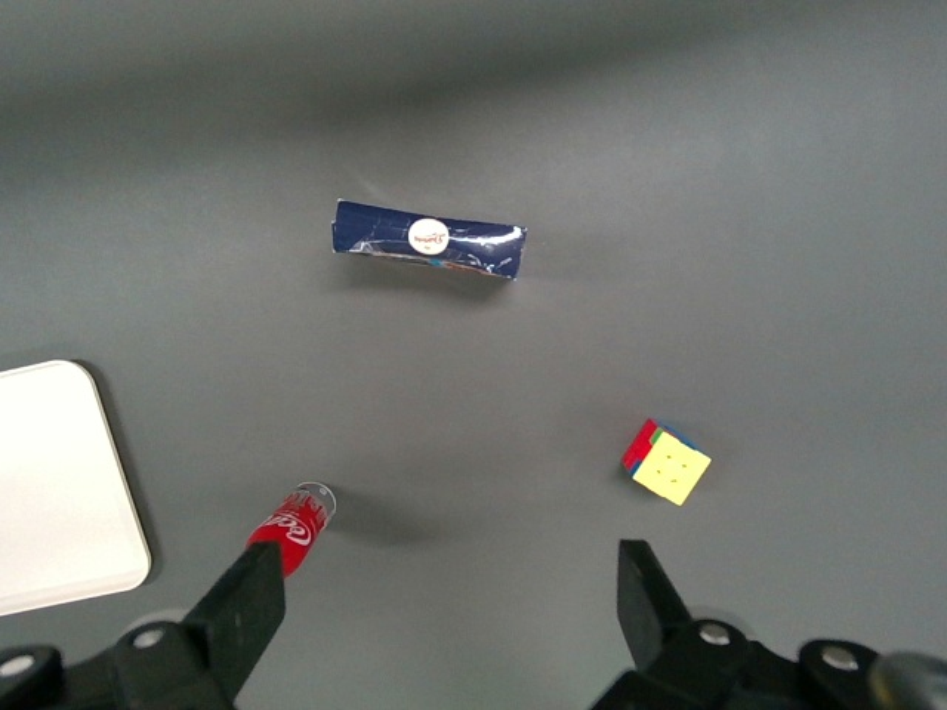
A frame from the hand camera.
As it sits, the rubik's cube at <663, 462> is 5.8 cm tall.
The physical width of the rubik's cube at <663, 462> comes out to 7.2 cm.
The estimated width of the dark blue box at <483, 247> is 3.5 cm.
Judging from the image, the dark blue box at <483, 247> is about 15.3 cm long.
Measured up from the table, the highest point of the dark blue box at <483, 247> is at 12.8 cm.
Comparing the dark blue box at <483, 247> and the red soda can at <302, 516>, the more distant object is the red soda can.
